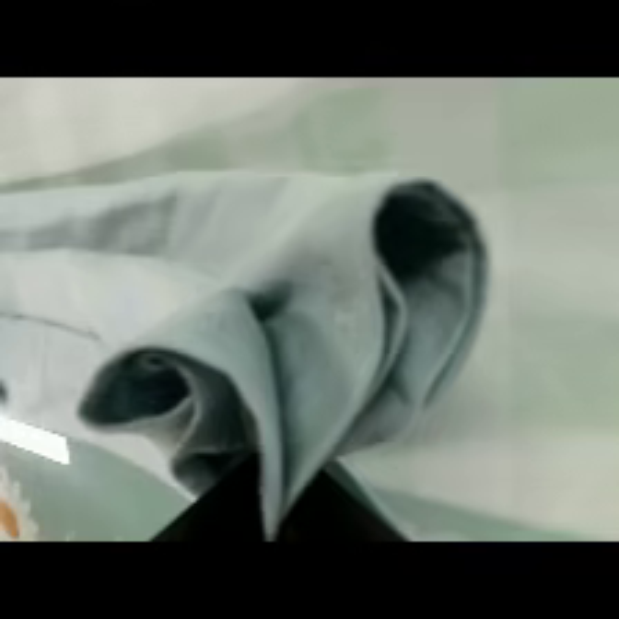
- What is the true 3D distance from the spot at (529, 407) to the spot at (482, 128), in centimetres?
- It comes to 9.5 centimetres.
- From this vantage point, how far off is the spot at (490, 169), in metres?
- Roughly 0.200 metres.
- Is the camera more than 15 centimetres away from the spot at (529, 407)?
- yes
